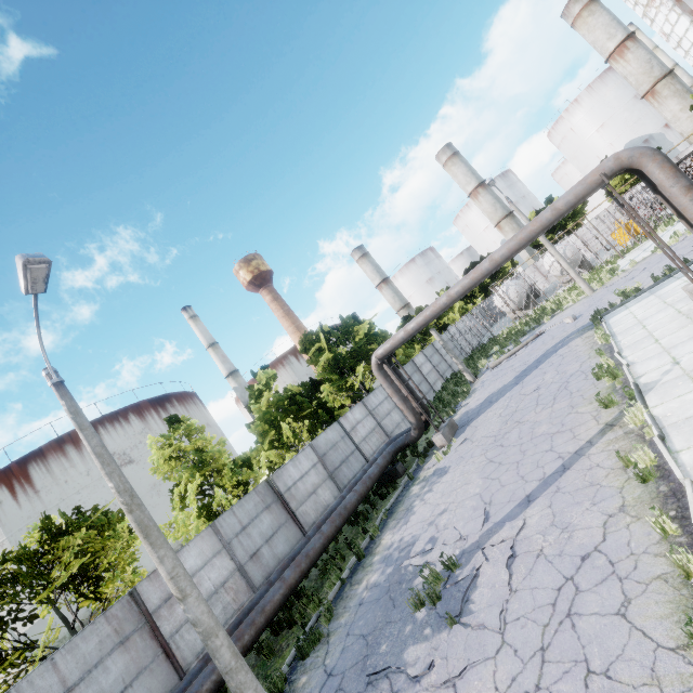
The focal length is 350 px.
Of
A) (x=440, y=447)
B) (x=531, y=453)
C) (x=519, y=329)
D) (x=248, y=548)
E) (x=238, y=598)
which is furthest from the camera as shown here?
(x=519, y=329)

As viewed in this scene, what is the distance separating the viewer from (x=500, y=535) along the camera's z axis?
7461 mm

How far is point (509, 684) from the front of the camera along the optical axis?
183 inches

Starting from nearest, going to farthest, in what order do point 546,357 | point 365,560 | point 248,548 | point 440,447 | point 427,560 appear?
point 427,560, point 365,560, point 248,548, point 440,447, point 546,357

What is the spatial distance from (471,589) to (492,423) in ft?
27.7

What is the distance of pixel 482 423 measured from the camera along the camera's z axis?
589 inches

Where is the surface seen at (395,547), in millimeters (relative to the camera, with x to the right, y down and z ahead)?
(1465, 5973, 10305)

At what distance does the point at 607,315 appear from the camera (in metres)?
16.6

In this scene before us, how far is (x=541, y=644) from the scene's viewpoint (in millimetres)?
4832

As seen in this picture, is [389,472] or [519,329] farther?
[519,329]

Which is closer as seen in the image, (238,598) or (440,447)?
(238,598)

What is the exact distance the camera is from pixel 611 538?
18.4 ft

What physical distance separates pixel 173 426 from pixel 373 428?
11.1 meters

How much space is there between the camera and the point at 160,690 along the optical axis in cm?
951

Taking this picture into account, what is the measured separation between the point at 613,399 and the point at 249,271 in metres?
74.1

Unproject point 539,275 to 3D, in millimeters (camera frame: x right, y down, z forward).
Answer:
(27263, -10004, 48875)

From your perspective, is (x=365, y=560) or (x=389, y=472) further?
(x=389, y=472)

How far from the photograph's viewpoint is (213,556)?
12.1 m

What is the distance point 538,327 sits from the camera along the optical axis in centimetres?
2584

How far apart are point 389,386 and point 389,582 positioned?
871 centimetres

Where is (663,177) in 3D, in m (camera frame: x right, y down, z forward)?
(9.03, -4.83, 9.88)

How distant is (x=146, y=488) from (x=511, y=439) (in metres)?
73.6

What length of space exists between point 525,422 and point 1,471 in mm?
83519
